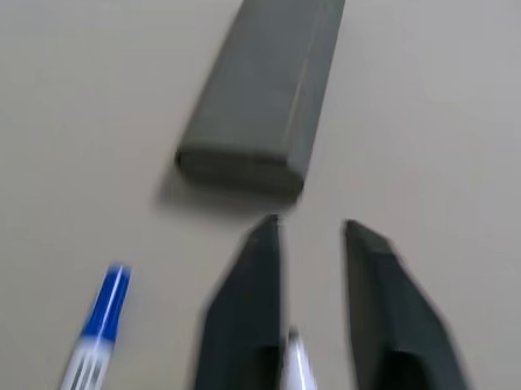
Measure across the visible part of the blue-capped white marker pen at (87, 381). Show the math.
Real size ≈ 1.5 cm
Edges: (65, 375), (101, 386)
Size in pixels = √((101 − 65)² + (386 − 375)²) = 38 px
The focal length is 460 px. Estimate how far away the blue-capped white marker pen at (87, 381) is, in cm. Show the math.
Distance = focal length × real size ÷ size in pixels = 460 × 1.5 ÷ 38 = 18.2 cm
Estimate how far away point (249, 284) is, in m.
0.097
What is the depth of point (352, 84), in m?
0.264
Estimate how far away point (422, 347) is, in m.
0.081
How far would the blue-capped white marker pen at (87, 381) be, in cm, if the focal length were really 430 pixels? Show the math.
Distance = focal length × real size ÷ size in pixels = 430 × 1.5 ÷ 38 = 17.0 cm
